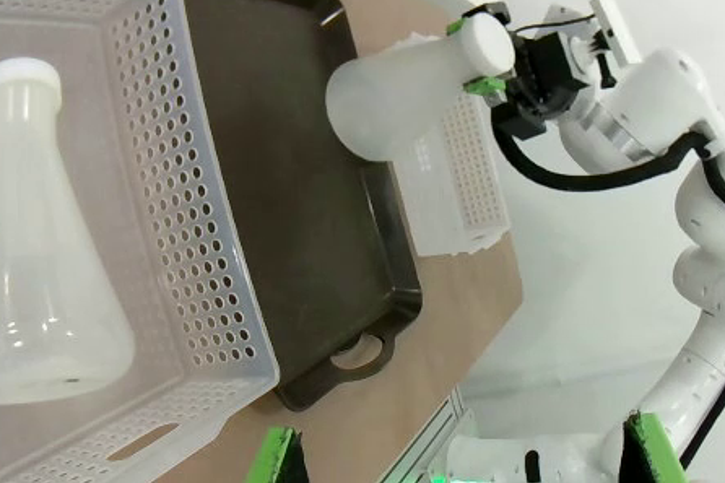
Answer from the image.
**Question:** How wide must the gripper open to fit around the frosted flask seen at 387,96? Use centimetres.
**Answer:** 8.0 cm.

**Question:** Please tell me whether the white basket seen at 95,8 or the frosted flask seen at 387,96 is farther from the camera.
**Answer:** The frosted flask.

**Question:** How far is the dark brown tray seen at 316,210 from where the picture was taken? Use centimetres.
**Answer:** 55.6 cm.

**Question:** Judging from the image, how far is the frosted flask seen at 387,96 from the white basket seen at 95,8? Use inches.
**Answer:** 11.5 in.

